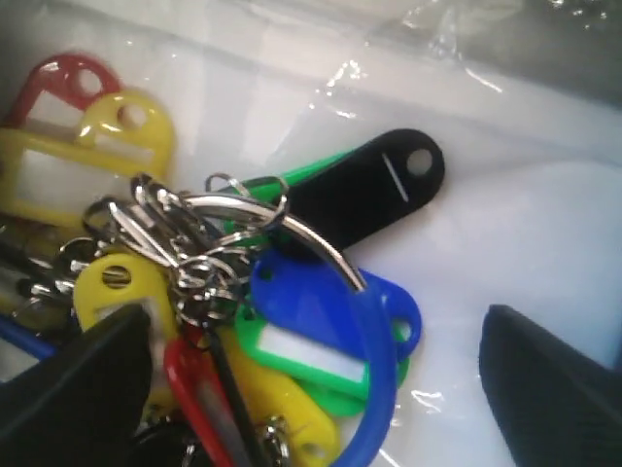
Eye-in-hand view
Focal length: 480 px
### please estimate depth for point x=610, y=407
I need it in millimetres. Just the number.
74

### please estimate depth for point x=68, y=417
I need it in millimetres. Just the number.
83

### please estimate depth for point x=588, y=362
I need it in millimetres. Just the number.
89

